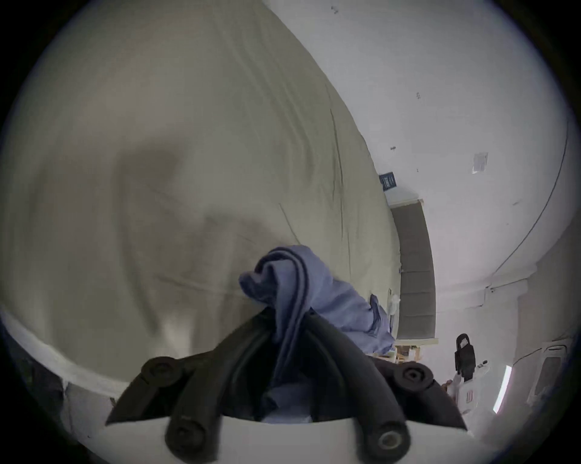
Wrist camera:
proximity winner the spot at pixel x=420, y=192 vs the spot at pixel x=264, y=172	the spot at pixel x=264, y=172
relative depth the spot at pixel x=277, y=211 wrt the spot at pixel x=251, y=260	3.7 cm
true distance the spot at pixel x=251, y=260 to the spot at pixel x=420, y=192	168.9 cm
